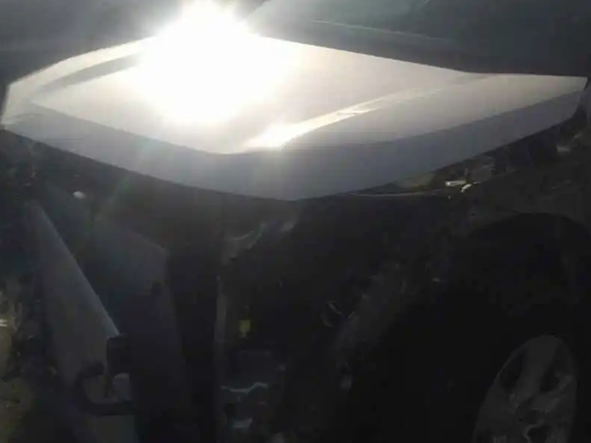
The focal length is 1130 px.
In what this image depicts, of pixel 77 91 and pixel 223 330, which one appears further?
pixel 77 91

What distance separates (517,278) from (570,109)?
0.57 meters

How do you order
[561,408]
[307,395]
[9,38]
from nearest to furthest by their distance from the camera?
[307,395] → [561,408] → [9,38]

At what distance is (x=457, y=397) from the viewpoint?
114 inches

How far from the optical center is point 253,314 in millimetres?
2811

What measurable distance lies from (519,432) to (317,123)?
1049 mm

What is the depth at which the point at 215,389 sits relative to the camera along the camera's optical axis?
9.42 feet

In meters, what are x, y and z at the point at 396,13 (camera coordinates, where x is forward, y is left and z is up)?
(4.13, -0.37, 0.77)

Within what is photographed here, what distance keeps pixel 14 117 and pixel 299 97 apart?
897 millimetres

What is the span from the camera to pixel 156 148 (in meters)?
2.97

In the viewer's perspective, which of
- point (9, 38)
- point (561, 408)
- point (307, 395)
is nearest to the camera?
point (307, 395)

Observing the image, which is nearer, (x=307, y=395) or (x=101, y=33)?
(x=307, y=395)

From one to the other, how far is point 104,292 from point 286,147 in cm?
70

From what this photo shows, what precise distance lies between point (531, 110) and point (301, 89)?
2.28 ft

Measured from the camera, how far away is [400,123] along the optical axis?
9.83ft

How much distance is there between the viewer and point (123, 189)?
3.14 meters

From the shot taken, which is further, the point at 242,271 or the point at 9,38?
the point at 9,38

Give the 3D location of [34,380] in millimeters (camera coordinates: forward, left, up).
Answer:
(3530, 761, -463)

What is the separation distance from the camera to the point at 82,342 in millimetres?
3144

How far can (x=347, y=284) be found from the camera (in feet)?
9.28

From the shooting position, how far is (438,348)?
2.87 metres

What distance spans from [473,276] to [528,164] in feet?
1.31

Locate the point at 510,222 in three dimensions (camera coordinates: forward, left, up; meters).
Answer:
(3.07, -0.59, -0.01)
